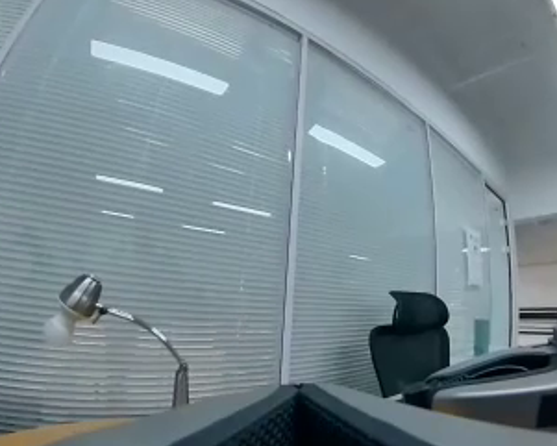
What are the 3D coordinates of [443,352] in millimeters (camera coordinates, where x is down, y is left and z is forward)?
(577, -744, 1053)

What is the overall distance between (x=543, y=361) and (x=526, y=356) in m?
0.013

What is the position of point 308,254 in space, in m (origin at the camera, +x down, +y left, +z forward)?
(0.123, -0.116, 1.082)

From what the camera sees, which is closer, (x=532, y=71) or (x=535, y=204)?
(x=532, y=71)

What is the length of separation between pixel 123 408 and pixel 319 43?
1770 millimetres

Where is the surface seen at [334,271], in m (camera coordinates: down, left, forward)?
(0.201, -0.233, 1.140)

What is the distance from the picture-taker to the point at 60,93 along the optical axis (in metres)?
0.710

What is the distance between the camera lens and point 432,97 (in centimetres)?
211.9

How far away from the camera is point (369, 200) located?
1.351m

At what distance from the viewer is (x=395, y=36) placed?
1.959 meters

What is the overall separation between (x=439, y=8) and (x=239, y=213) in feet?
7.419

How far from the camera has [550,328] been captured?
266.8 centimetres

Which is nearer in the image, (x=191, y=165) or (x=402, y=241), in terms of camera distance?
(x=191, y=165)

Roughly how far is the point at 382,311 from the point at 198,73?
4.308 ft

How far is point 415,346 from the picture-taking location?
3.270 feet

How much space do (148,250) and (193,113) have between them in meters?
0.492

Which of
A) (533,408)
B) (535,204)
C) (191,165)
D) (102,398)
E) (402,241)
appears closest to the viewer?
(533,408)

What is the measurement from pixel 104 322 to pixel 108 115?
0.618 m

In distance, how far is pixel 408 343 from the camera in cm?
99.1

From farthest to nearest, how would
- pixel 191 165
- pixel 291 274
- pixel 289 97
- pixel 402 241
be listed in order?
1. pixel 402 241
2. pixel 289 97
3. pixel 291 274
4. pixel 191 165

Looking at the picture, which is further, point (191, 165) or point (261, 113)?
point (261, 113)

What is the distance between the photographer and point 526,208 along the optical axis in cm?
282.8

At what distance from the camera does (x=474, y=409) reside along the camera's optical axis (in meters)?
0.106
